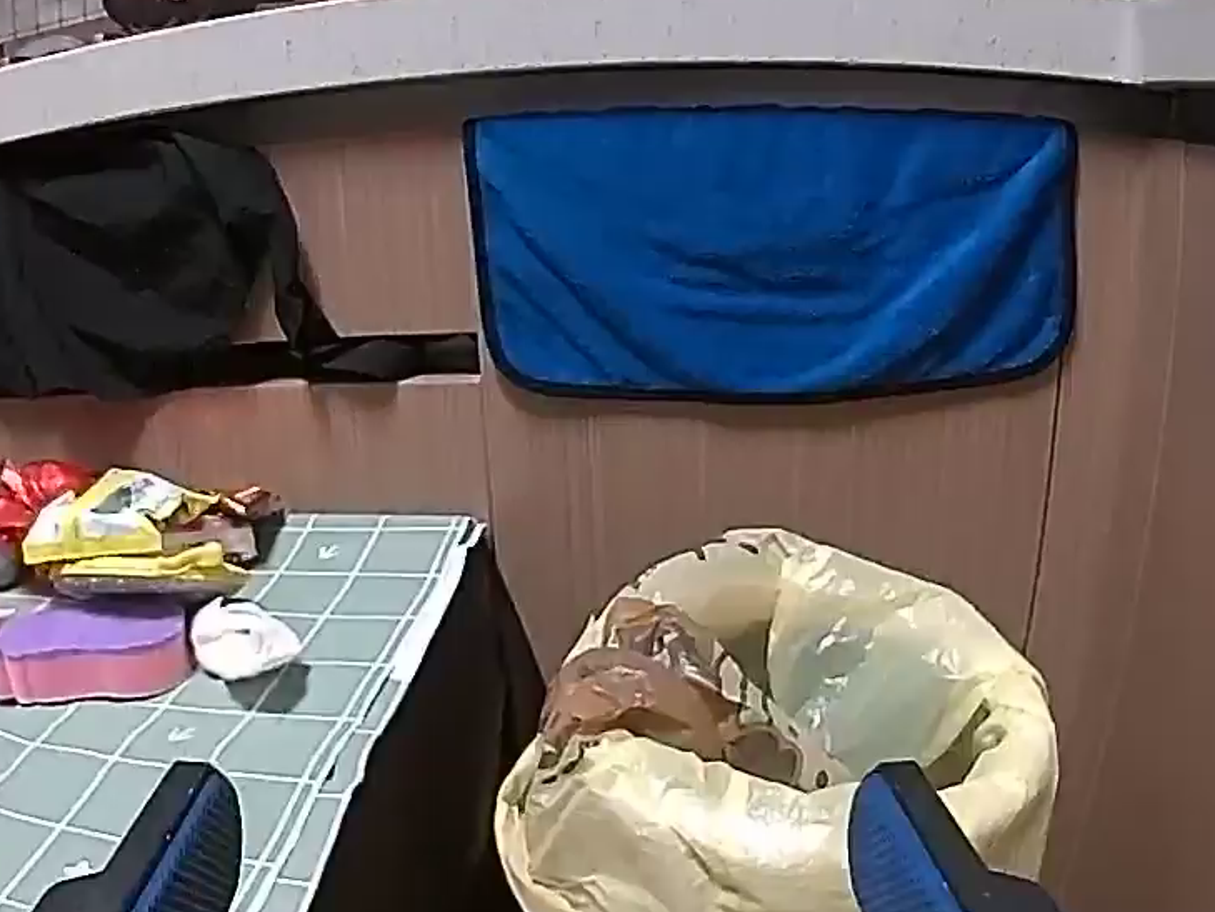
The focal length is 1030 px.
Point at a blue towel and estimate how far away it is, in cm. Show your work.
Location: (654, 250)
Edge pixels: (770, 105), (770, 399)
Span in pixels = 399 − 105 = 294 px
True span ≈ 17.4 cm
Distance from the camera = focal length × true span ÷ span in pixels = 1030 × 17.4 ÷ 294 = 61.0 cm
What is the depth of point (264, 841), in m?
0.38
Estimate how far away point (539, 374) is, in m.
0.62
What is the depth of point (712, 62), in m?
0.53
